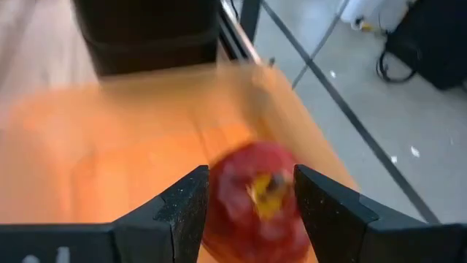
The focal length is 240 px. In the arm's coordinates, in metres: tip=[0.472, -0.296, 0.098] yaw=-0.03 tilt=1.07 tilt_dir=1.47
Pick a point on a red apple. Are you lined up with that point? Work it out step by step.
Red apple: at (255, 183)
Going straight down, the gripper lands at: (248, 187)
Gap right in the picture ≈ 0.003 m
Gap up in the picture ≈ 0.002 m
Picture right, in the arm's axes = (cos(yaw), sin(yaw)) = (cos(-0.03), sin(-0.03)) = (1.000, -0.030)
Picture up, in the arm's axes = (-sin(yaw), cos(yaw)) = (0.030, 1.000)
Move = gap right × picture right + gap up × picture up = 0.003 × (1.000, -0.030) + 0.002 × (0.030, 1.000) = (0.003, 0.002) m
Target = tip + move = (0.472, -0.296) + (0.003, 0.002) = (0.475, -0.294) m
Length of the move = √(0.003² + 0.002²) = 0.004 m
Lined up (within 0.02 m)? 0.004 < 0.02, so yes
